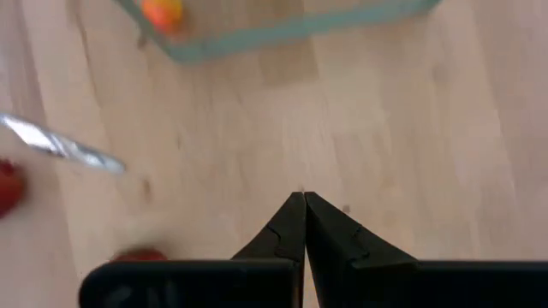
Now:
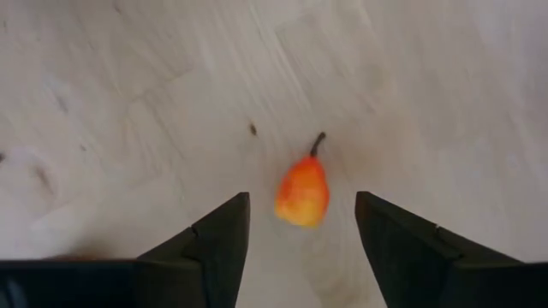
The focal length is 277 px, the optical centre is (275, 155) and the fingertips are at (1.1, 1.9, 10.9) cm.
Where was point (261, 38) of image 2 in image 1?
[322, 140]
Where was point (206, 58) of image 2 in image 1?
[285, 143]
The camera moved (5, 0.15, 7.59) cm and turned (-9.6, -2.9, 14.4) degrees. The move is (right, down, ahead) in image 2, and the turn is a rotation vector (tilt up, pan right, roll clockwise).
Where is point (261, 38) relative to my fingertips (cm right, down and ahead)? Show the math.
In image 1: (322, 140)
Lens distortion: small
Corrected for the turn = (322, 140) rotated by (9.6, 2.9, -14.4) degrees = (327, 79)
Disparity in x = 327 - 261 = 66 px
Pixels from centre = 327 - 275 = 52 px
Depth = (focal length · move right - pixels from centre · move ahead) / disparity = (277 · 5 - 52 · 7.59) / 66 = (1385 - 394.68) / 66 = 990.32 / 66 = 15.0 cm
Right of the camera = (x - centre x) · depth / focal length = (261 - 275) · 15.0 / 277 = -0.8 cm
Down from the camera = (y - centre y) · depth / focal length = (38 - 155) · 15.0 / 277 = -6.3 cm
From the fingertips = (right, down, depth) - fingertips = (-0.8, -6.3, 15.0) - (1.1, 1.9, 10.9) = (-1.9, -8.2, 4.1) cm
Is that point where the fingertips would close? no
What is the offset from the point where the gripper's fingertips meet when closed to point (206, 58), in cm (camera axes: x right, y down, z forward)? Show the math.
In image 1: (285, 143)
Lens distortion: small
Corrected for the turn = (285, 143) rotated by (9.6, 2.9, -14.4) degrees = (290, 92)
Disparity in x = 290 - 206 = 84 px
Pixels from centre = 290 - 275 = 15 px
Depth = (focal length · move right - pixels from centre · move ahead) / disparity = (277 · 5 - 15 · 7.59) / 84 = (1385 - 113.85) / 84 = 1271.15 / 84 = 15.1 cm
Right of the camera = (x - centre x) · depth / focal length = (206 - 275) · 15.1 / 277 = -3.8 cm
Down from the camera = (y - centre y) · depth / focal length = (58 - 155) · 15.1 / 277 = -5.3 cm
From the fingertips = (right, down, depth) - fingertips = (-3.8, -5.3, 15.1) - (1.1, 1.9, 10.9) = (-4.9, -7.2, 4.2) cm
Is that point where the fingertips would close? no
